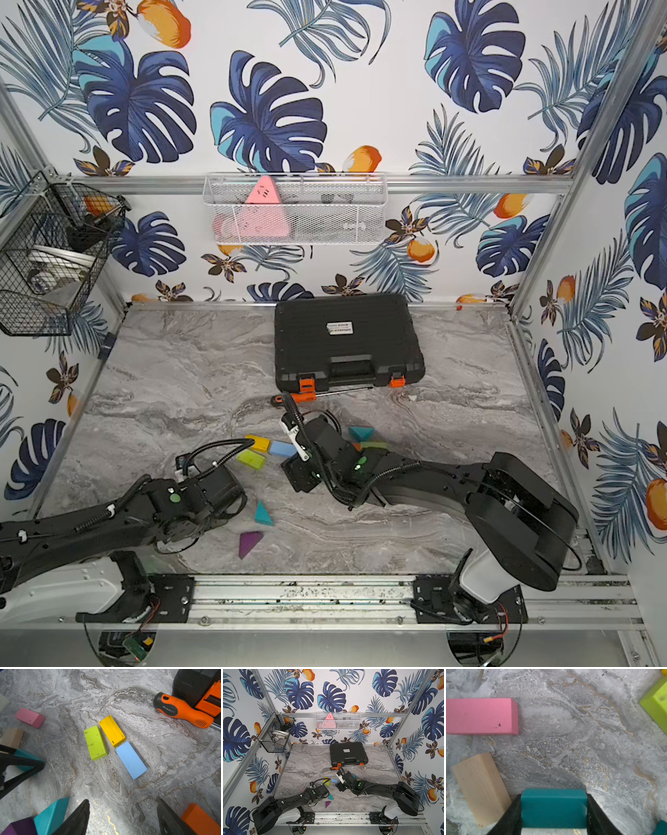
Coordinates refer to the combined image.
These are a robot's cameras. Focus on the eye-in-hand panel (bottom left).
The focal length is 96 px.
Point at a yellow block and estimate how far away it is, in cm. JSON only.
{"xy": [112, 731], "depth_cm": 18.9}
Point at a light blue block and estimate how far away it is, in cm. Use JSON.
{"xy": [131, 759], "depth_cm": 16.7}
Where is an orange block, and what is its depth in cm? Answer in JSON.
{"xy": [201, 822], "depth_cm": 13.2}
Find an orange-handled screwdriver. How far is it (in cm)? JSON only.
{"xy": [182, 710], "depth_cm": 17.5}
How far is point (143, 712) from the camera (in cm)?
21.1
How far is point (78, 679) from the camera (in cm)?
25.9
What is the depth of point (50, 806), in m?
0.14
